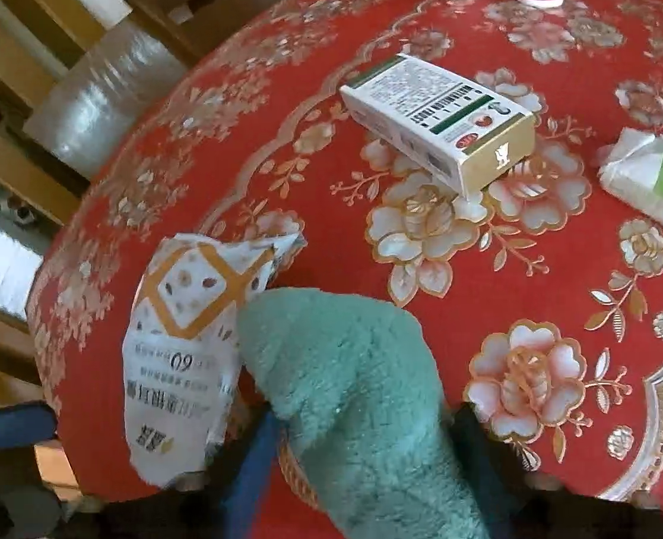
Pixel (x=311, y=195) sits 8.1 inches from the camera.
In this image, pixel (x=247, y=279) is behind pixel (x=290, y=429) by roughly 2.3 inches.
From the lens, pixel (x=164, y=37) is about 26.5 inches away.
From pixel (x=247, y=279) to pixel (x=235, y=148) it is 5.9 inches.
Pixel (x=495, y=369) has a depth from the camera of 4.9 inches.
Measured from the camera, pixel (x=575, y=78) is 7.0 inches away.
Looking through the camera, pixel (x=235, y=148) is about 10.5 inches away.
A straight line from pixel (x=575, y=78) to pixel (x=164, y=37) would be 33.6 inches long.
